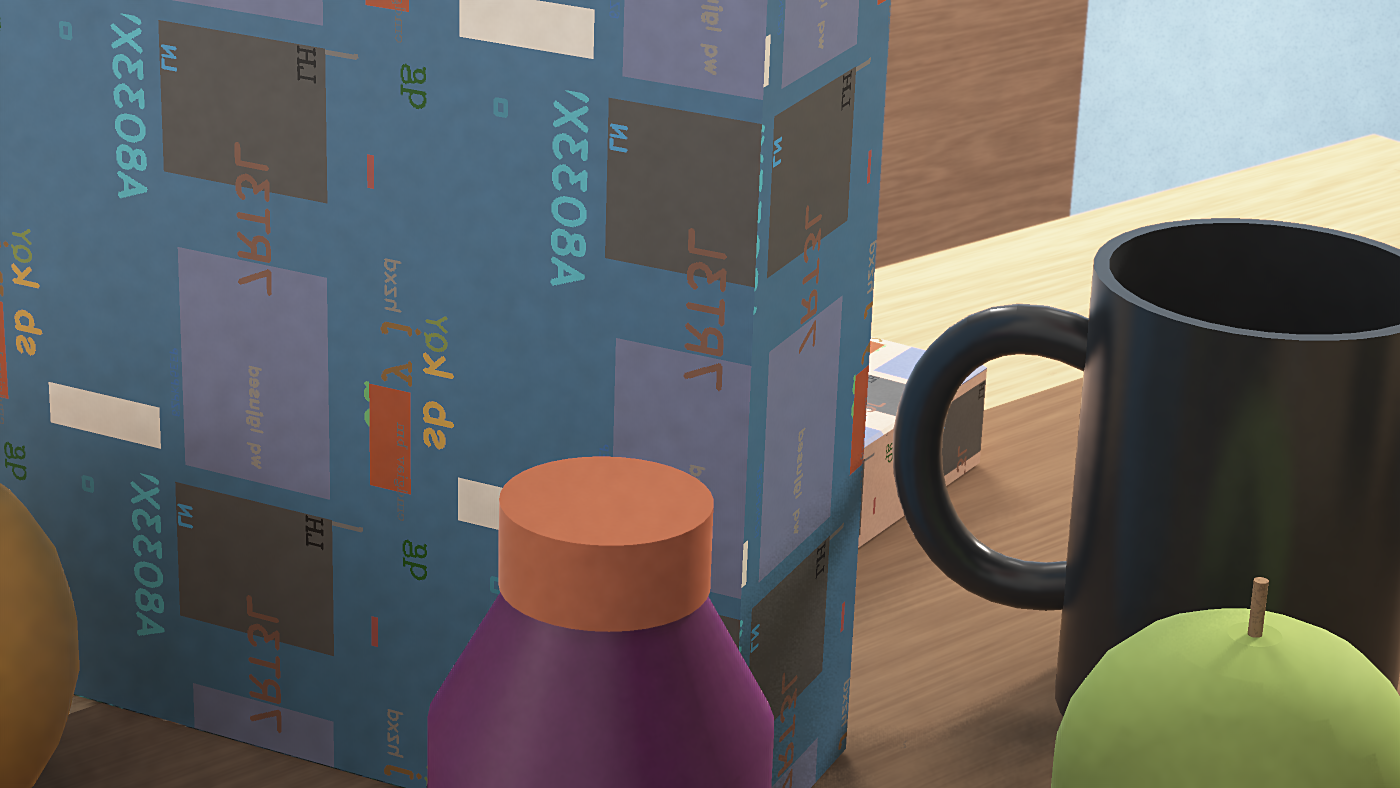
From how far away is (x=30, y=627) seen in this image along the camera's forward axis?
50.5 cm

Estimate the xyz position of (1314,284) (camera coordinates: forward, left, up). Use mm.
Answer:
(594, -124, 22)

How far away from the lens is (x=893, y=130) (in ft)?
10.905

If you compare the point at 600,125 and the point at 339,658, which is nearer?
the point at 600,125

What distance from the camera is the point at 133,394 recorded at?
554 millimetres

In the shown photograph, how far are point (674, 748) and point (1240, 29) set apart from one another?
346.2 cm

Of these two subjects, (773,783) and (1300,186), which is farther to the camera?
(1300,186)

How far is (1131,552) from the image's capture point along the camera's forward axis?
1.846 ft

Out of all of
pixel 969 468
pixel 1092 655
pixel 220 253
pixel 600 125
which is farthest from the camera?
pixel 969 468

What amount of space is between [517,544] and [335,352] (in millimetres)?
135

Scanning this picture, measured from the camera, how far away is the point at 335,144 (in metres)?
0.515

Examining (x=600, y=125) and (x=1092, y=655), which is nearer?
(x=600, y=125)

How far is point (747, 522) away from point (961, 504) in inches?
7.47

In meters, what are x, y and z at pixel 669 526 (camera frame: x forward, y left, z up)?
(0.404, 0.004, -0.018)

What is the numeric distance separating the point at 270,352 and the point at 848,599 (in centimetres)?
11.9

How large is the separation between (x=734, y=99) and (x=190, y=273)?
0.119m

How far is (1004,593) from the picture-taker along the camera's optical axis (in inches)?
23.44

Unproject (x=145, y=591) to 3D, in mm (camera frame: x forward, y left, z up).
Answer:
(569, 107, -38)

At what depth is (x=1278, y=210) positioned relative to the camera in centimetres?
89.8

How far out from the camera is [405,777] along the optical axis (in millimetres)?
556

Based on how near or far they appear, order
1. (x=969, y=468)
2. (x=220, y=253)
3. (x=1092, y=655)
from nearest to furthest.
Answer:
(x=220, y=253) → (x=1092, y=655) → (x=969, y=468)

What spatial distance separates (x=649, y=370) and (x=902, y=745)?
0.118 m

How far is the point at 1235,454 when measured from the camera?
544 millimetres
